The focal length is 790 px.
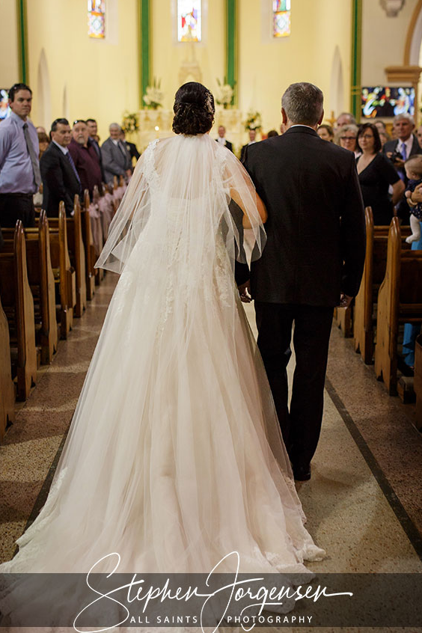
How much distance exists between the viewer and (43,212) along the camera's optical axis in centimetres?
497

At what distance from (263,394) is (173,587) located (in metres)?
0.78

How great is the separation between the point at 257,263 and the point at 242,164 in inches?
15.2

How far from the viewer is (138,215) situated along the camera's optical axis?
9.22ft

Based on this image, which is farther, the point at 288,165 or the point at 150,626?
the point at 288,165

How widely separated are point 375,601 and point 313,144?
62.5 inches

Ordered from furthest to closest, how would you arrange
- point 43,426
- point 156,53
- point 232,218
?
point 156,53, point 43,426, point 232,218

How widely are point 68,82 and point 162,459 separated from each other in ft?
45.5

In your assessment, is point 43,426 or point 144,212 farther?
point 43,426

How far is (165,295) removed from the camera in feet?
8.81

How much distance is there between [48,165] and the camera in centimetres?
675

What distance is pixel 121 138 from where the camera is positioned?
11.6 metres

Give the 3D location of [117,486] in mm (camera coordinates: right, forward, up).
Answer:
(-302, 2567, -544)

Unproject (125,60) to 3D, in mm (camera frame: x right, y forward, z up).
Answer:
(-1853, 16715, 5540)

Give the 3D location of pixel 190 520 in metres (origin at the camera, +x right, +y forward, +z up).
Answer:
(-0.06, 2.49, -0.63)

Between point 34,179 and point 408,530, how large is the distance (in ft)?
14.3

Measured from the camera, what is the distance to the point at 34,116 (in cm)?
1338

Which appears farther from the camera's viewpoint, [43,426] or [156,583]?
[43,426]

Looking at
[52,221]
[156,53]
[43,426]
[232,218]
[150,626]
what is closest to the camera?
[150,626]

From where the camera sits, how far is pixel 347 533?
2.89 metres

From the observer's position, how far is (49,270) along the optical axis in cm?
505

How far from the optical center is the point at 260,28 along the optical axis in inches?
654

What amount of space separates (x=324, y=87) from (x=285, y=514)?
12.9 metres
